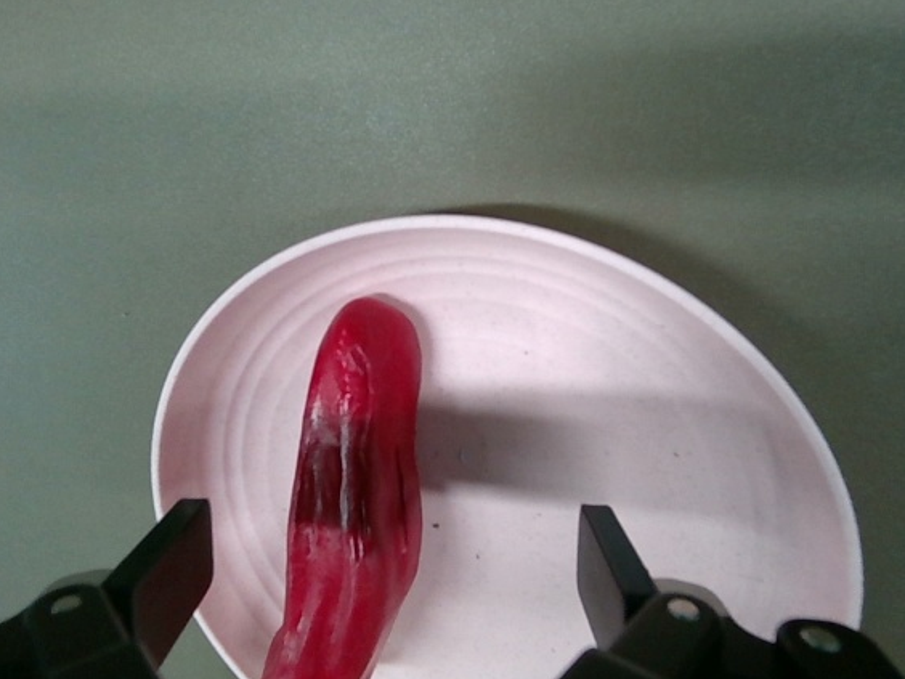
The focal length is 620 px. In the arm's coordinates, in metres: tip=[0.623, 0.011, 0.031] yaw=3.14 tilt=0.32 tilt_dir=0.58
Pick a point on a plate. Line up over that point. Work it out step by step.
Plate: pixel (584, 382)
Spot straight below the gripper: (401, 531)
Offset right in the image: about 0.046 m
Offset up in the image: about 0.037 m
Image right, in the arm's axes = (cos(yaw), sin(yaw)) = (cos(3.14), sin(3.14)) = (-1.000, 0.002)
Image up, in the arm's axes = (-sin(yaw), cos(yaw)) = (-0.002, -1.000)
Move = offset right * image right + offset up * image up = 0.046 * (-1.000, 0.002) + 0.037 * (-0.002, -1.000) = (-0.046, -0.037) m
Goal = tip + move = (0.623, 0.011) + (-0.046, -0.037) = (0.577, -0.026) m
Distance to move = sqrt((-0.046)^2 + (-0.037)^2) = 0.059 m
Lined up already (within 0.02 m)? 0.059 >= 0.02, so no
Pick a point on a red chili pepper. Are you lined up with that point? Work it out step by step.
Red chili pepper: pixel (357, 514)
Spot straight below the gripper: (401, 531)
Offset right in the image: about -0.010 m
Offset up in the image: about 0.009 m
Image right, in the arm's axes = (cos(yaw), sin(yaw)) = (cos(3.14), sin(3.14)) = (-1.000, 0.002)
Image up, in the arm's axes = (-sin(yaw), cos(yaw)) = (-0.002, -1.000)
Move = offset right * image right + offset up * image up = -0.010 * (-1.000, 0.002) + 0.009 * (-0.002, -1.000) = (0.010, -0.009) m
Goal = tip + move = (0.623, 0.011) + (0.010, -0.009) = (0.633, 0.002) m
Distance to move = sqrt(0.010^2 + (-0.009)^2) = 0.013 m
Lined up (within 0.02 m)? 0.013 < 0.02, so yes
